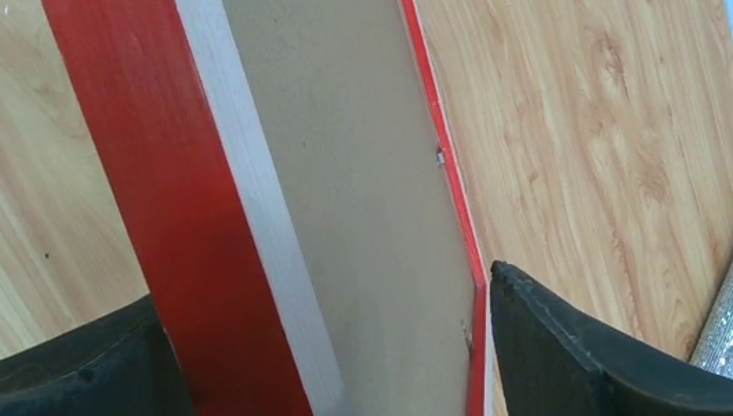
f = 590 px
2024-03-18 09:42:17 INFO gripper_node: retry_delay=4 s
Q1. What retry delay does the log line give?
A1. 4 s

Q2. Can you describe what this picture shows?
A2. A close view looks down at a flat-sided object with red and white edges and a greyish-tan middle, between two black gripper fingers on a wood-grain surface.

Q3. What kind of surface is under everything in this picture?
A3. It is a light brown surface with a wood-grain pattern.

Q4. Are the camera and the point at pixel [344, 154] less than 23 cm apart?
A4. Yes.

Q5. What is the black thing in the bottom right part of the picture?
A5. A gripper finger

